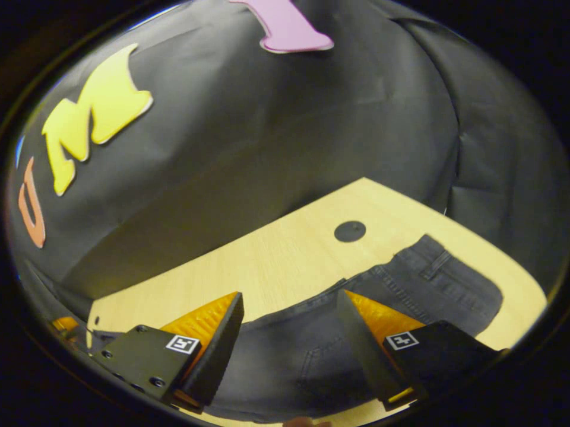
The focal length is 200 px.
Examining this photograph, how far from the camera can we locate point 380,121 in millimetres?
345

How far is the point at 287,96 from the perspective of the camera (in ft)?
0.893

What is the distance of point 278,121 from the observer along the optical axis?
0.296m

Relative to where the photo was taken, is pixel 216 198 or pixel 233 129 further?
pixel 216 198

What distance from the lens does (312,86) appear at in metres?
0.271

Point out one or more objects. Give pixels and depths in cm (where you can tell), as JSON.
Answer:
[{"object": "jeans", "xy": [441, 290]}, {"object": "counter", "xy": [287, 255], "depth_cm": 30.2}]

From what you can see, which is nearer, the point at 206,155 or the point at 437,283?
the point at 437,283

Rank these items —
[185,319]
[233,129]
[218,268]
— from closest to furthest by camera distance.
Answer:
[185,319] → [233,129] → [218,268]

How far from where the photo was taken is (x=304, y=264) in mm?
268

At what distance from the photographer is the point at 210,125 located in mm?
259

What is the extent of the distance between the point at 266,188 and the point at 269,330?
10.95 inches

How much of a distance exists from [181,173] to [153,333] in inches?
11.47

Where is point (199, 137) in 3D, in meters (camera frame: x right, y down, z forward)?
(-0.138, -0.139, 0.265)

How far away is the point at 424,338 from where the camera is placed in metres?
0.052

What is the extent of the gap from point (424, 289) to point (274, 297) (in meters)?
0.187

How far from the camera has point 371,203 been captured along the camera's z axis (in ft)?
1.102

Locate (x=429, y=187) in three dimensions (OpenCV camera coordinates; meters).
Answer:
(0.411, -0.089, 0.426)

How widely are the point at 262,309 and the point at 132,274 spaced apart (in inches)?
16.47
